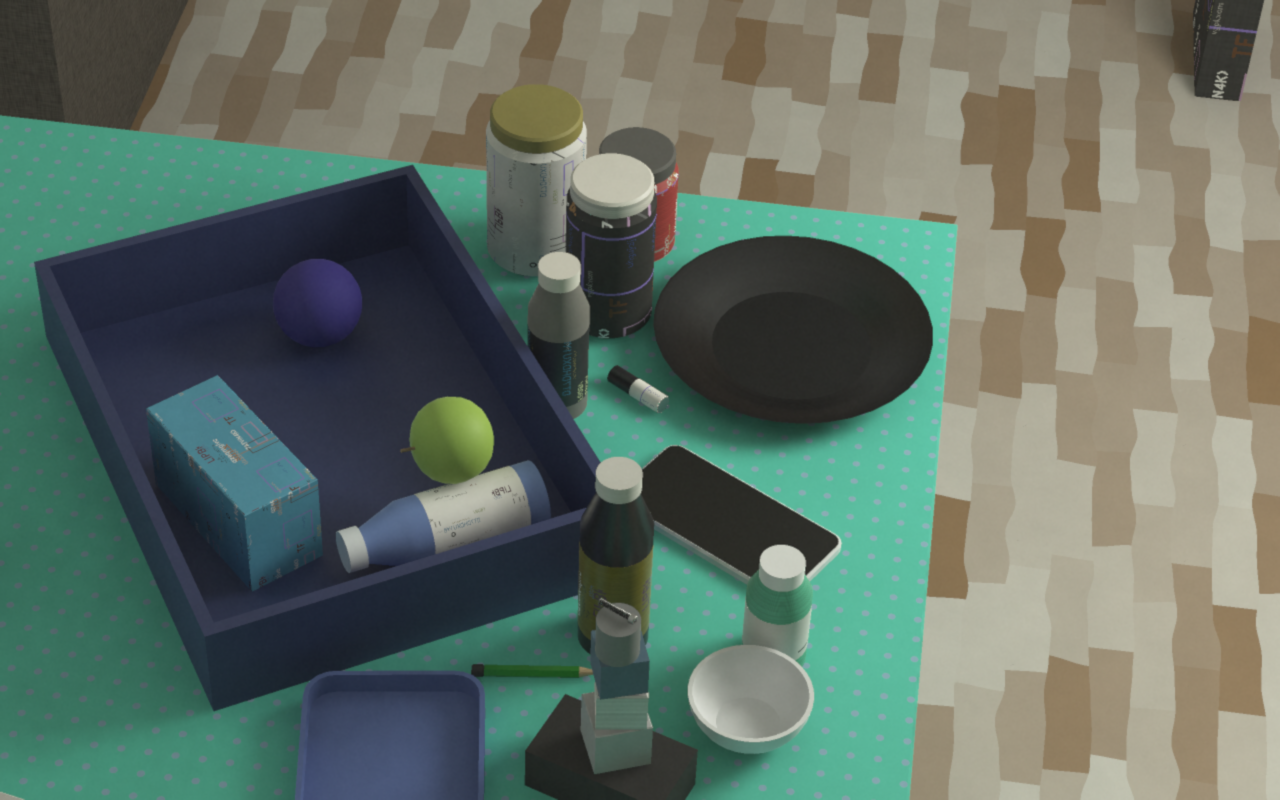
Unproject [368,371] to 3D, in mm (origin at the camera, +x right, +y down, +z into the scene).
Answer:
(-204, -21, 2023)

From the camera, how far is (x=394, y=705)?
1.790 meters

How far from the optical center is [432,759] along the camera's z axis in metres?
1.758

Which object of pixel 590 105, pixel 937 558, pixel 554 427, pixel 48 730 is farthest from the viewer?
pixel 590 105

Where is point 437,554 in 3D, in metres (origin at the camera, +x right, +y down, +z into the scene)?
(-0.135, 0.103, 1.792)

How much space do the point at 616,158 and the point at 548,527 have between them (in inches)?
13.05

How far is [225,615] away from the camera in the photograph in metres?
1.842

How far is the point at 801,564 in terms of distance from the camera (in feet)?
5.813

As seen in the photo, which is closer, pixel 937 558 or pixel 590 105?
pixel 937 558

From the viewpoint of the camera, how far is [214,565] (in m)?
1.875

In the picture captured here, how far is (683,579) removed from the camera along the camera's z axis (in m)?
1.884

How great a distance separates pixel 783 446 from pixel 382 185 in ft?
1.233

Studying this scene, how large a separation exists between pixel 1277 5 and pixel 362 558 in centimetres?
217.5

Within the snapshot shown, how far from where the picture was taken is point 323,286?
6.551 ft

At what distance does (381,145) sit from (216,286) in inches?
51.38

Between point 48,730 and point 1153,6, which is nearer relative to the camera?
point 48,730

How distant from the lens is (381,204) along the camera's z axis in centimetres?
209.0
